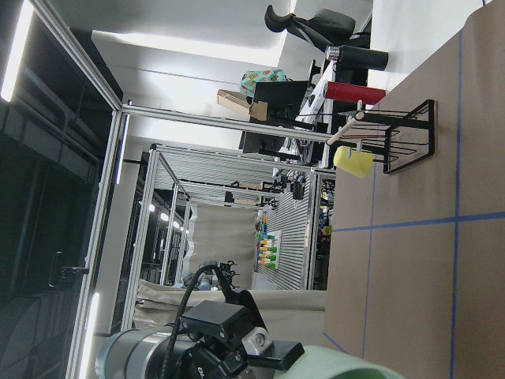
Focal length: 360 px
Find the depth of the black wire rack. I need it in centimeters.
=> Close to 95.8 cm.
